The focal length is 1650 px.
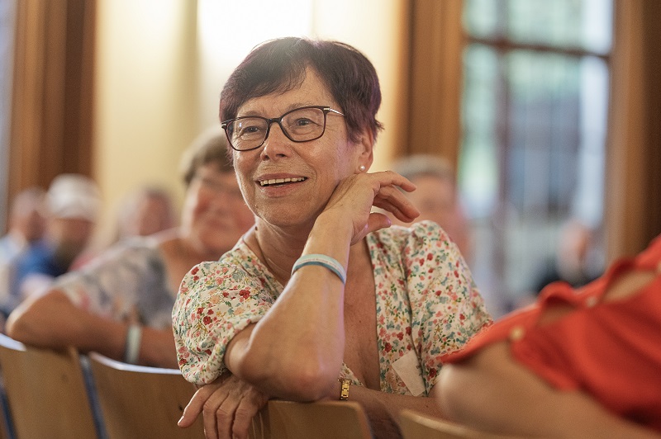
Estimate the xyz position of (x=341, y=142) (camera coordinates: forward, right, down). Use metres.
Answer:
(3.84, 0.03, -0.18)

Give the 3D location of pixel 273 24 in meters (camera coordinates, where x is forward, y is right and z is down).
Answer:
(14.45, -0.49, -1.71)

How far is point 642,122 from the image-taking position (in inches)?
698

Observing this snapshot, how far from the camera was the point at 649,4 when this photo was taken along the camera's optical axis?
58.2ft

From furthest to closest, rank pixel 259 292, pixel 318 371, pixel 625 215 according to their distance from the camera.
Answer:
pixel 625 215 → pixel 259 292 → pixel 318 371

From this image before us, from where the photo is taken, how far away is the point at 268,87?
146 inches

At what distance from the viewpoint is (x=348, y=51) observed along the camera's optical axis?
388 cm

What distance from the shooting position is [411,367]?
3850 mm

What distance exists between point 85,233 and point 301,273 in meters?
9.24

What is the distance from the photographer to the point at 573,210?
1750 centimetres

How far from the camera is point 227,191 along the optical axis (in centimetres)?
621

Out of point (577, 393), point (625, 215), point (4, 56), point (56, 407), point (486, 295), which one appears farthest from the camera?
point (625, 215)

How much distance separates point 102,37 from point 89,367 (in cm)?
1041

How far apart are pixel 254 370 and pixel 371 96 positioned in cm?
120

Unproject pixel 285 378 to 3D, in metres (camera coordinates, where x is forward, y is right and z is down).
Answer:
(2.93, -0.08, 0.28)

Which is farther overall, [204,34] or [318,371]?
[204,34]

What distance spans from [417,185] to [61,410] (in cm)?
375

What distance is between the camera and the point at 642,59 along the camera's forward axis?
17.7m

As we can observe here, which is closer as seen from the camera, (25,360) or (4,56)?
(25,360)

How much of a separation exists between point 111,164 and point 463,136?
3737 millimetres

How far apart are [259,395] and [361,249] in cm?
107

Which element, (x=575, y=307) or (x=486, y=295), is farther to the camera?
(x=486, y=295)

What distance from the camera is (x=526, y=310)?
2.20 metres
